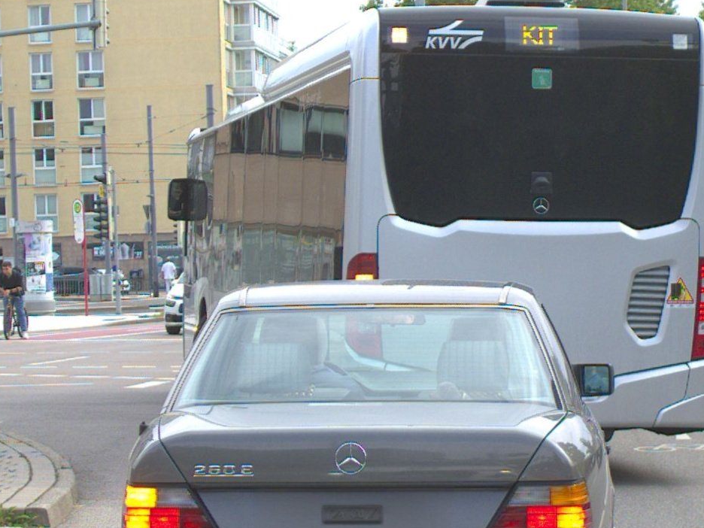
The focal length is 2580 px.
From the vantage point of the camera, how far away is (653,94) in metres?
16.8

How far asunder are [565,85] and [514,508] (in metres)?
9.14

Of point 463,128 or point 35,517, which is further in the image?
point 463,128

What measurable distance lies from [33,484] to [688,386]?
430 centimetres

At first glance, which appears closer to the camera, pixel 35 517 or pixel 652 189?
pixel 35 517

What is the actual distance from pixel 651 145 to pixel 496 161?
102 centimetres

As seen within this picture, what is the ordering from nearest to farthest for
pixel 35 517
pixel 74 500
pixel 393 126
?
pixel 35 517 < pixel 74 500 < pixel 393 126

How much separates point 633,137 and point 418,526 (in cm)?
921

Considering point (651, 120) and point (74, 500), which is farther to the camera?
point (651, 120)

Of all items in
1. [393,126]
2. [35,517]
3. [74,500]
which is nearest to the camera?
[35,517]

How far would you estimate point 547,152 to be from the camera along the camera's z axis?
16.7 metres

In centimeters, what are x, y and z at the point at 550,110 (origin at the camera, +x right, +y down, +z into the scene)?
(128, -99, 1668)

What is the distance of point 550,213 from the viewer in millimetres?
16786

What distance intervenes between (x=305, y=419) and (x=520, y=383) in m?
0.91

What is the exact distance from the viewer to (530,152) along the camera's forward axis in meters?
16.7

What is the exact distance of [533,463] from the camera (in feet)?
25.6

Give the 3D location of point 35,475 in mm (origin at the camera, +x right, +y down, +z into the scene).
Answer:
(-2114, 1404, 17177)

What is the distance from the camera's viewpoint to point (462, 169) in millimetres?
16691

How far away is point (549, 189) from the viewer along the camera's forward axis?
16.7 m

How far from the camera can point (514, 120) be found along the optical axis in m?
16.7

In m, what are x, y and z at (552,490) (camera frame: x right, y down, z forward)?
(0.61, 0.68, 7.81)

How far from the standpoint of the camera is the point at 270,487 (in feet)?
25.8

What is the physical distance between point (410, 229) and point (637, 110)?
167 centimetres
